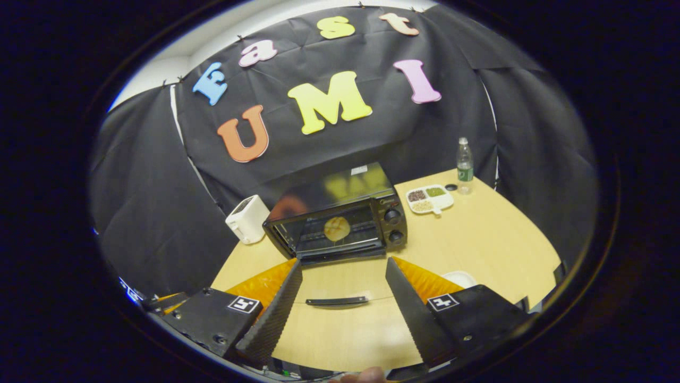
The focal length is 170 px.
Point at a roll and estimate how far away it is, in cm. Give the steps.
Pixel: (337, 229)
Edges: (324, 234), (348, 223)
Span in pixels = √((348 - 324)² + (234 - 223)²) = 26 px
Actual span ≈ 8.3 cm
Depth = focal length · actual span / span in pixels = 170 · 8.3 / 26 = 54.3 cm
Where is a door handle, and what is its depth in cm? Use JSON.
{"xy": [337, 301], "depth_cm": 31.9}
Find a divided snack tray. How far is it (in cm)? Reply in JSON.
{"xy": [429, 199], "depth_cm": 53.4}
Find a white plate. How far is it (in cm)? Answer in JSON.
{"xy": [459, 277], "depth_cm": 26.9}
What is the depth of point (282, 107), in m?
0.716
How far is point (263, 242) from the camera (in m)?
0.646
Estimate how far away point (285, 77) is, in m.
0.643
